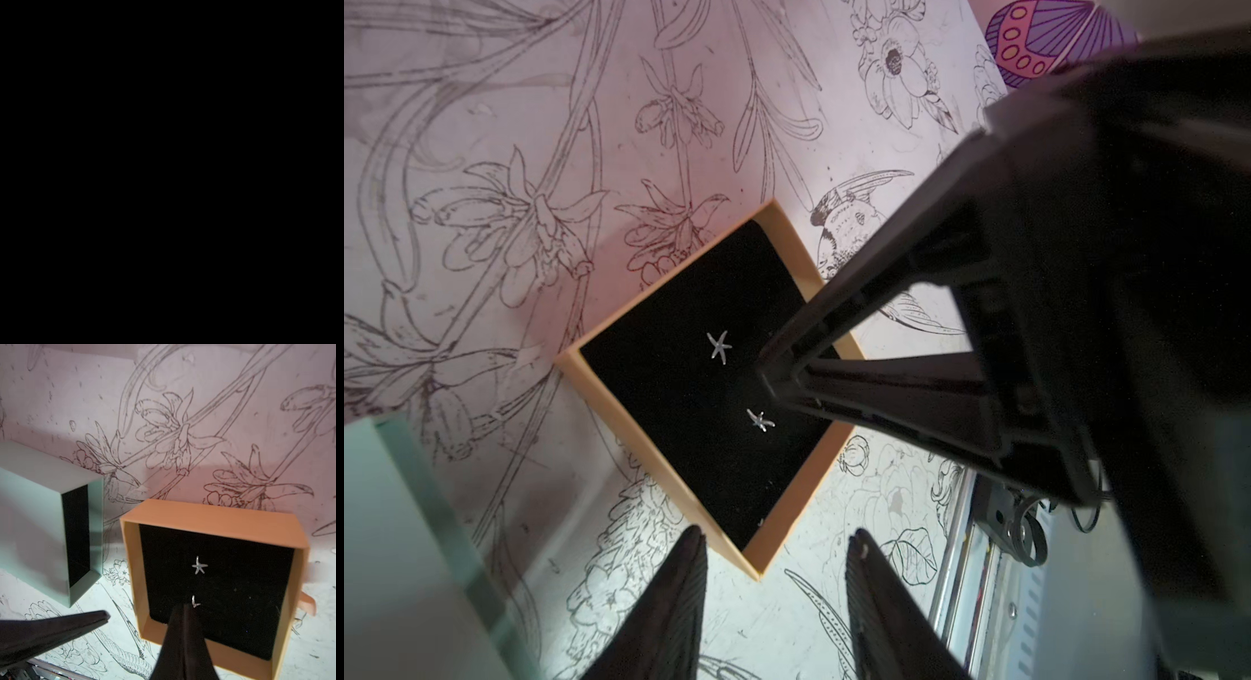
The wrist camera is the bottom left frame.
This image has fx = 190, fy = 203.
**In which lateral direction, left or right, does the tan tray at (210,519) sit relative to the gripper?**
right

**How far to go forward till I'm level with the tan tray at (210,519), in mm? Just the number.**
21

